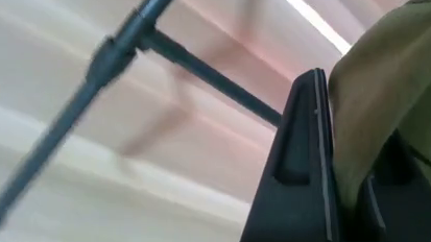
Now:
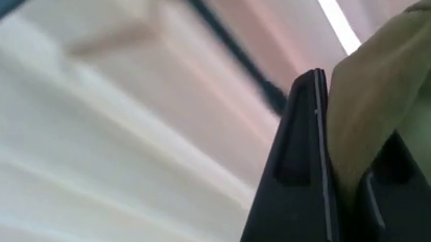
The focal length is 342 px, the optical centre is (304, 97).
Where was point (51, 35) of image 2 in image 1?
[103, 144]
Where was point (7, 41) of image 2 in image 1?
[70, 160]
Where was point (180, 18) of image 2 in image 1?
[206, 92]
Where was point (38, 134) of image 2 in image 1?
[113, 234]
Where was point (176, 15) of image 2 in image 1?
[203, 90]
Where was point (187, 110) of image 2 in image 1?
[236, 172]
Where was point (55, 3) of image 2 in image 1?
[100, 115]
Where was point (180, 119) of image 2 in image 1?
[232, 183]
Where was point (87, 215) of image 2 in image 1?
out of view
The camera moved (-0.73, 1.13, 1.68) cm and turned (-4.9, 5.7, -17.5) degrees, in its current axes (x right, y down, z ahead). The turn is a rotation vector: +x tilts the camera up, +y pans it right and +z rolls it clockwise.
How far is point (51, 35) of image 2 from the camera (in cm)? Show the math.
In image 1: (103, 144)
Lens distortion: small
With the camera's turn undone = (103, 144) rotated by (4.9, -5.7, 17.5) degrees = (54, 45)
Disparity in y = 45 - 35 = 10 px
Pixels from centre = 45 - 97 = -52 px
Depth = (focal length * move down - pixels from centre * move ahead) / disparity = (342 * 1.13 - (-52) * 1.68) / 10 = (386.46 - (-87.36)) / 10 = 473.82 / 10 = 47.4 cm
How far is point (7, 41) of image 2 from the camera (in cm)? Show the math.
In image 1: (70, 160)
Lens distortion: small
With the camera's turn undone = (70, 160) rotated by (4.9, -5.7, 17.5) degrees = (13, 50)
Disparity in y = 50 - 41 = 9 px, too small to triangulate
Depth by eye: about 45.3 cm
